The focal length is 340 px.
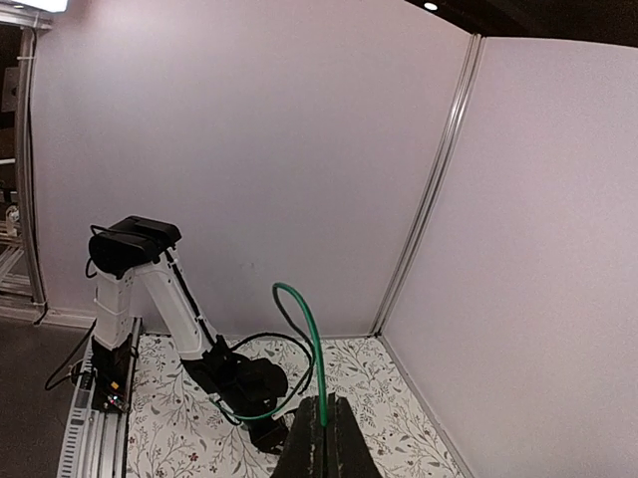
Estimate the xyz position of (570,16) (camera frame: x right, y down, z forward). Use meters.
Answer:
(2.379, -2.095, 2.135)

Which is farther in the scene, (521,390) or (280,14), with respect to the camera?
(280,14)

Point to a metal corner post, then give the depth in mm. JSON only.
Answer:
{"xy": [431, 189], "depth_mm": 893}

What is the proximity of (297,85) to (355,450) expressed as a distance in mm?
732

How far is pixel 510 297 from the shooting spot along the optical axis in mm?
630

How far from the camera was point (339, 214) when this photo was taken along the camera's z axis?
86.7cm

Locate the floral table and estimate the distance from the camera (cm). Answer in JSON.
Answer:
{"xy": [399, 398], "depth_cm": 81.0}

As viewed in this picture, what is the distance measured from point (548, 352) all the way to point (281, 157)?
2.293 feet

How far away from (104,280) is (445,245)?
77.5cm

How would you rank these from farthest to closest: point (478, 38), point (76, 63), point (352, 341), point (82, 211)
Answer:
1. point (352, 341)
2. point (478, 38)
3. point (82, 211)
4. point (76, 63)

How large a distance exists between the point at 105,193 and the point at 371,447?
0.828 meters

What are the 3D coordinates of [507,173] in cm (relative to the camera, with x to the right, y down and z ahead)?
(41.5, -13.9, 66.6)

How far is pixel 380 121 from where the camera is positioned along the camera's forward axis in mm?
782

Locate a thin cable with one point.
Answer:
(317, 349)

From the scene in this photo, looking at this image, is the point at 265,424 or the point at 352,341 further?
the point at 352,341

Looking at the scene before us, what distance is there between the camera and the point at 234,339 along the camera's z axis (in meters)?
0.890

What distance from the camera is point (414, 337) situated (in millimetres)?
918

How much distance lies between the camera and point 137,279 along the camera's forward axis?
0.786 meters

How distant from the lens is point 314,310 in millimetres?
986

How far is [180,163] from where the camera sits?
693 millimetres
